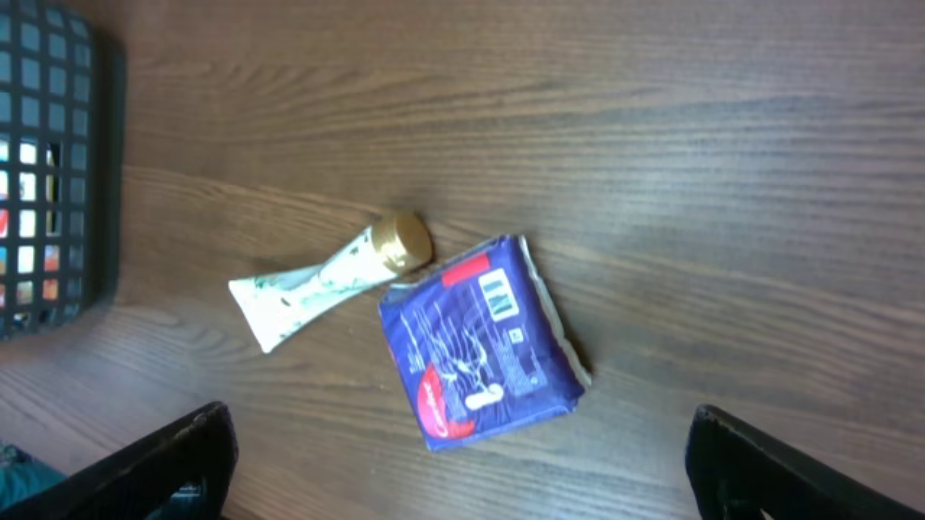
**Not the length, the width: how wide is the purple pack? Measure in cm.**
around 12.5 cm

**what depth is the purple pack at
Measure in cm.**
around 32.7 cm

